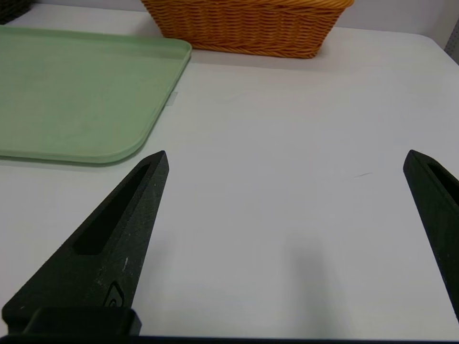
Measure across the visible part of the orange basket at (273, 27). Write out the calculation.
Physical size ≈ 23.6 cm
Edge pixels: (160, 29), (331, 29)
Apparent size = 331 - 160 = 171 px
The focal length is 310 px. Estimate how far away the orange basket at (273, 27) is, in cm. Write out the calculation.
Depth = focal length · physical size / apparent size = 310 · 23.6 / 171 = 42.8 cm
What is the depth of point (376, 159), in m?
0.285
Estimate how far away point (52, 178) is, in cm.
24.4
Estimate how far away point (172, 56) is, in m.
0.418
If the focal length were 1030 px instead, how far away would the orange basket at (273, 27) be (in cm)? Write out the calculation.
Depth = focal length · physical size / apparent size = 1030 · 23.6 / 171 = 142.2 cm
